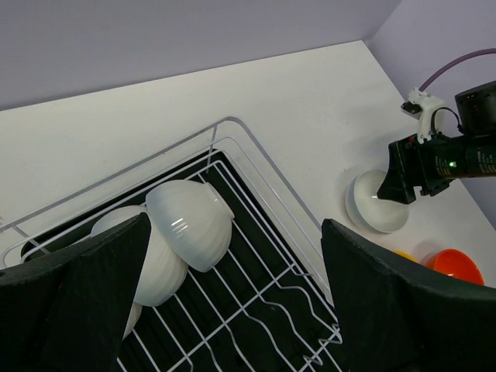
- gripper aperture needed for the white bowl at pixel (188,211) (millimeters)?
- Around 75 millimetres.
- Tell me the distance from the camera to the rack. Measure in millimeters.
- Around 403 millimetres.
- the white bowl at pixel (188,211) or the red-orange bowl at pixel (452,263) nearer to camera
- The white bowl.
